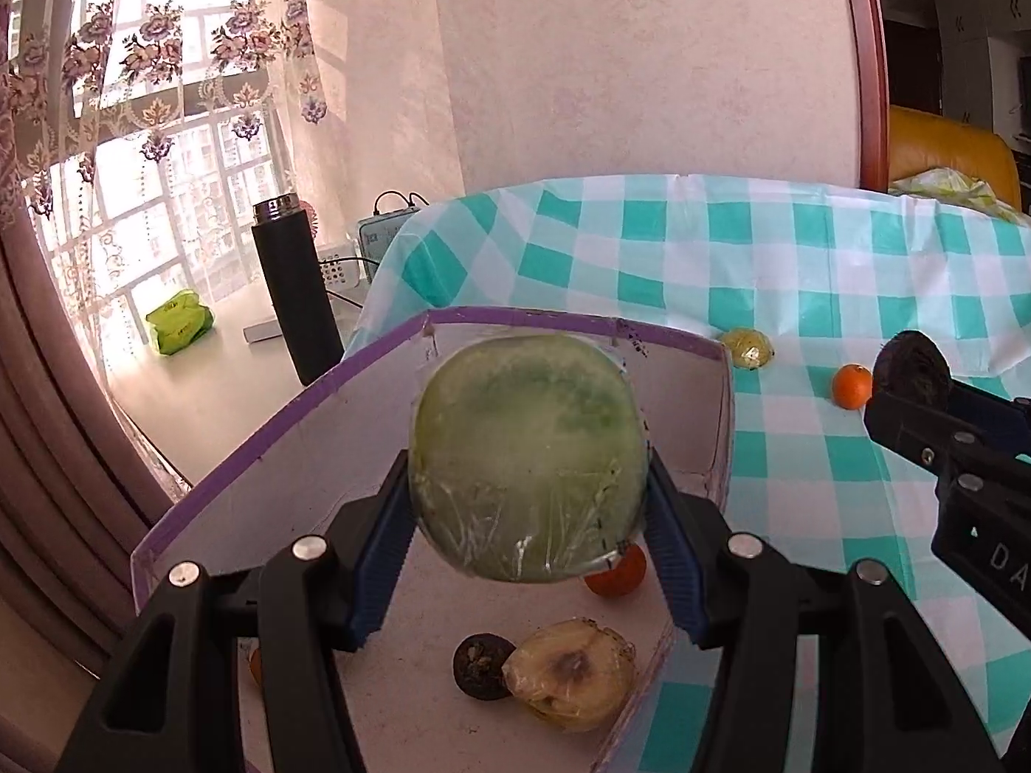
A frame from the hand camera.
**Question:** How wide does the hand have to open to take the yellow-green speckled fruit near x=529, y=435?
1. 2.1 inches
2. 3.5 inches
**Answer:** 1.

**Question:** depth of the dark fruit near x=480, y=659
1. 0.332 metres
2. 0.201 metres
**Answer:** 2.

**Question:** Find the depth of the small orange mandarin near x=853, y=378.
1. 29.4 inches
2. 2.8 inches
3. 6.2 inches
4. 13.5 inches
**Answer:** 4.

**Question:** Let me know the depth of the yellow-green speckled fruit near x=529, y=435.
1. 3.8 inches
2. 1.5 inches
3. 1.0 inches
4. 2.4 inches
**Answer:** 1.

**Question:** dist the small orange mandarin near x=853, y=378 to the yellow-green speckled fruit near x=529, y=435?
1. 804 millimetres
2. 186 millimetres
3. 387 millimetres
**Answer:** 3.

